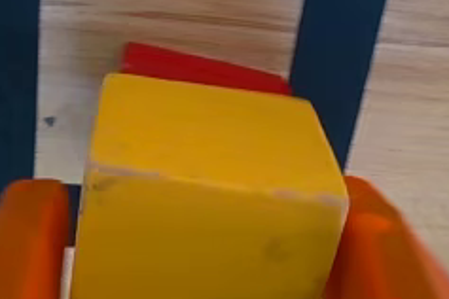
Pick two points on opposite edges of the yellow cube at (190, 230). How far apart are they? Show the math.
Physical span ≈ 4.2 cm
Endpoints: (79, 212), (334, 253)
Apparent span = √((334 - 79)² + (253 - 212)²) = 258 px
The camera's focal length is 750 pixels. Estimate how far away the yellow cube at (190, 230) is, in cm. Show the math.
Depth = focal length · physical span / apparent span = 750 · 4.2 / 258 = 12.2 cm
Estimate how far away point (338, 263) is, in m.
0.130
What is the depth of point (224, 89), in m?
0.147
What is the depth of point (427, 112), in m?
0.188
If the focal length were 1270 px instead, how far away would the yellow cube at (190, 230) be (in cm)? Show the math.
Depth = focal length · physical span / apparent span = 1270 · 4.2 / 258 = 20.7 cm
